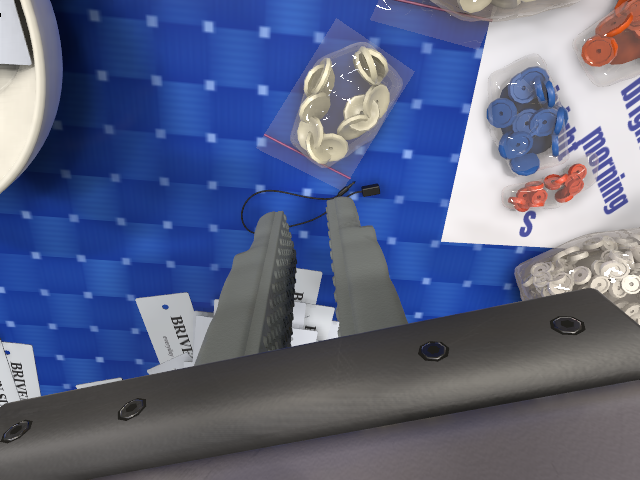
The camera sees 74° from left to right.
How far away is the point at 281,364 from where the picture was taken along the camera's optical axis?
7.3cm

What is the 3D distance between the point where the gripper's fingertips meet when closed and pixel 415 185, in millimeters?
88

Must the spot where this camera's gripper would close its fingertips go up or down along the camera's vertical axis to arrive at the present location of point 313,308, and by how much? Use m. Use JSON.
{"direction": "down", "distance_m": 0.049}

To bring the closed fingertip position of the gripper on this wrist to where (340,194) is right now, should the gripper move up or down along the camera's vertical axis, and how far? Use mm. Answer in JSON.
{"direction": "up", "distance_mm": 21}

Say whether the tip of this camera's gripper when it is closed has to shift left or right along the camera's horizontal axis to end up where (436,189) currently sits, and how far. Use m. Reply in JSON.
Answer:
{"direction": "right", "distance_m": 0.071}

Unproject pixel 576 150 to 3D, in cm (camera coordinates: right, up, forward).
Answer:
(14.3, 5.0, 23.8)

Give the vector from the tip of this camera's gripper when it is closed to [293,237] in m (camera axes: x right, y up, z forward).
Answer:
(-0.012, -0.003, 0.073)

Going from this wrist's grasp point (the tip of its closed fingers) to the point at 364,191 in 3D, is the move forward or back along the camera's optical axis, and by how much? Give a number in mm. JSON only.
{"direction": "forward", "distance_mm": 55}

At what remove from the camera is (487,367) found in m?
0.062

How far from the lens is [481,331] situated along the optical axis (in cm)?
6.9

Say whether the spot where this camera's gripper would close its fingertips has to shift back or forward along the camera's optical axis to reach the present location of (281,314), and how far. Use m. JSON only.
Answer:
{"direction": "back", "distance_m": 0.057}

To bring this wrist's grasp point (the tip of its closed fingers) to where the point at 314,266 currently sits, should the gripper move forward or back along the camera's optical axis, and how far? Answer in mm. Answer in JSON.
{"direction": "forward", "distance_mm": 82}

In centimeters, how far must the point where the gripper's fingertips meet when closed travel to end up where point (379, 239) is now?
8.5

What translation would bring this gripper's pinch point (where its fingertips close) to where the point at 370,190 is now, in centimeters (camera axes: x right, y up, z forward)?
(3.2, 2.4, 5.5)

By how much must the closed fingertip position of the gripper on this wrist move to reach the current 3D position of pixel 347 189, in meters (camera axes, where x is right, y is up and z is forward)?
(0.019, 0.024, 0.055)

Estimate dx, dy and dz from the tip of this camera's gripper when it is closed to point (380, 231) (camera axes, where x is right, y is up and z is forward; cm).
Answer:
(4.0, 0.1, 7.2)

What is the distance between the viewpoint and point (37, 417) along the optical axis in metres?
0.074

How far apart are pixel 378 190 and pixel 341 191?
21 millimetres
